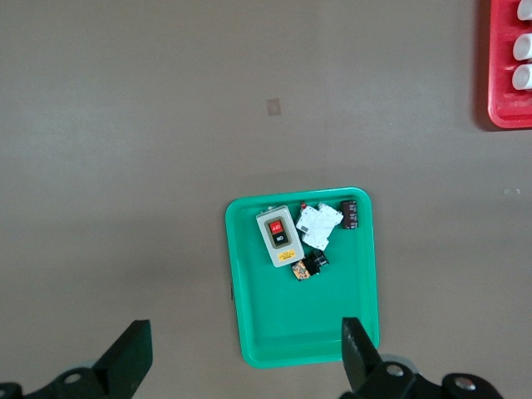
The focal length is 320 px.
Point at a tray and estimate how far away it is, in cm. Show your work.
Position in the image: (288, 317)
Edge pixels: (296, 192), (313, 362)
Size in pixels = sqrt((313 - 296)^2 + (362 - 192)^2) = 171 px
True size: about 33.0 cm
Distance = focal length * true size / size in pixels = 320 * 33.0 / 171 = 61.8 cm
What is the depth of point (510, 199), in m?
0.603
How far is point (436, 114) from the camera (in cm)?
58.1
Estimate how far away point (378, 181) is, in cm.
59.7
